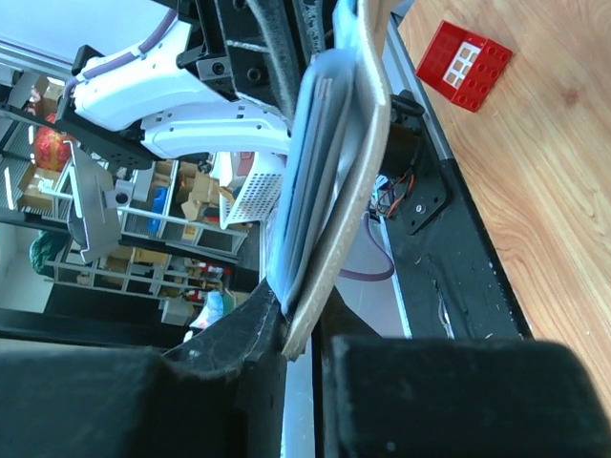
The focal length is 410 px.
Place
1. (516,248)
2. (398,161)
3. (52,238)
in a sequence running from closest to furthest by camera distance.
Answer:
(516,248), (398,161), (52,238)

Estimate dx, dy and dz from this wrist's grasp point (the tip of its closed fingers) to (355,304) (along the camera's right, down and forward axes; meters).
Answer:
(0.068, 0.083, 0.389)

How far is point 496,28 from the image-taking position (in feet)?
1.33

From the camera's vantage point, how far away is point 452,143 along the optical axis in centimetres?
43.2

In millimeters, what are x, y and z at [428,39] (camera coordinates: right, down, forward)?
(159, -245, 521)

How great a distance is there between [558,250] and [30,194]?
196.55 inches

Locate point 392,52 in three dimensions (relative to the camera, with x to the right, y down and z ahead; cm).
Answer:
(13.1, -26.5, 60.4)

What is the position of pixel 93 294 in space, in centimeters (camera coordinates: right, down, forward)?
(-238.0, 73.3, 465.0)

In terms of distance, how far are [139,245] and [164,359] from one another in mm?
4593

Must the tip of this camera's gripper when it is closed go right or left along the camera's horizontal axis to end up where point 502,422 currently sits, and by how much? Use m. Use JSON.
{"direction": "right", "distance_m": 0.016}

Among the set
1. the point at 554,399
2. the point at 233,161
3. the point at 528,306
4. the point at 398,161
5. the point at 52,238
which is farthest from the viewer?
the point at 52,238

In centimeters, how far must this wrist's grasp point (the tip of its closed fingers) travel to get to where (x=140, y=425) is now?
11.2

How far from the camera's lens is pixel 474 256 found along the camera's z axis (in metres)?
0.37

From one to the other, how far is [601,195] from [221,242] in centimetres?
428.8

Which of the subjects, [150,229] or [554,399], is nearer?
[554,399]

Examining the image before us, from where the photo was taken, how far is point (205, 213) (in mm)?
4286

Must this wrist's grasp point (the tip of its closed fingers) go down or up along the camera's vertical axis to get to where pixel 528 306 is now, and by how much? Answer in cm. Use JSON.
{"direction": "down", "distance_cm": 4.2}

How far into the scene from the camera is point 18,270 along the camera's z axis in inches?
177.33

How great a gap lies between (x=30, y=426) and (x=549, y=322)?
32.7 cm

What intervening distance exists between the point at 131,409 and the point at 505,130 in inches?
15.66

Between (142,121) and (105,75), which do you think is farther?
(142,121)

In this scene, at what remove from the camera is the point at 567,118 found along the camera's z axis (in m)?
0.31

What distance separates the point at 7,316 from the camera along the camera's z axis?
3.87 meters

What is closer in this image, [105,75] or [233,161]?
[105,75]

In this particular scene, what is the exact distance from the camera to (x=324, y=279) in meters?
0.09

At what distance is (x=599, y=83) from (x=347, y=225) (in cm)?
30.8

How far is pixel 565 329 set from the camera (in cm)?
27.6
